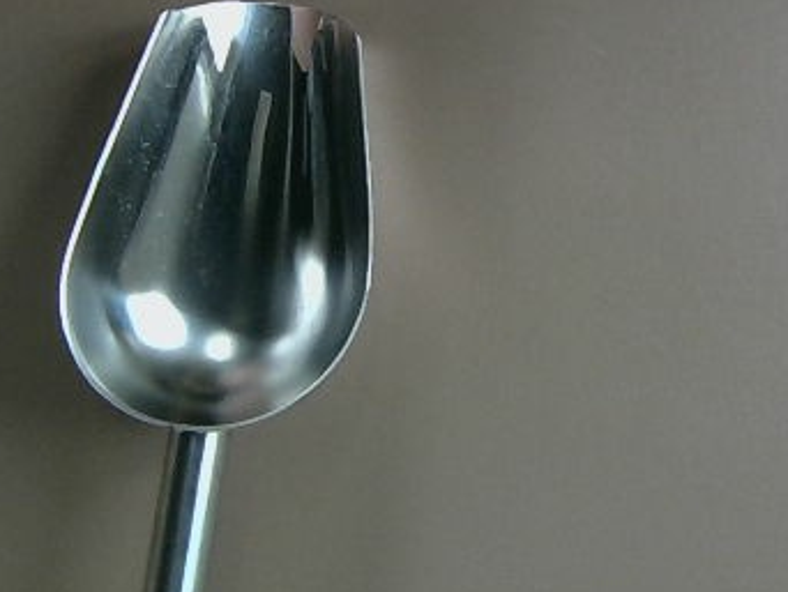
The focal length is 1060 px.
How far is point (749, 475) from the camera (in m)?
0.37
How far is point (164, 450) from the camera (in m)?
0.37
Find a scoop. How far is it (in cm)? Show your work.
Pixel: (217, 252)
Edge pixels: (60, 288), (313, 386)
Size in pixels = √((313 - 60)² + (386 - 288)²) = 271 px
True size ≈ 8.6 cm
Depth = focal length × true size / size in pixels = 1060 × 8.6 / 271 = 33.6 cm
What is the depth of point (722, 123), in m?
0.38
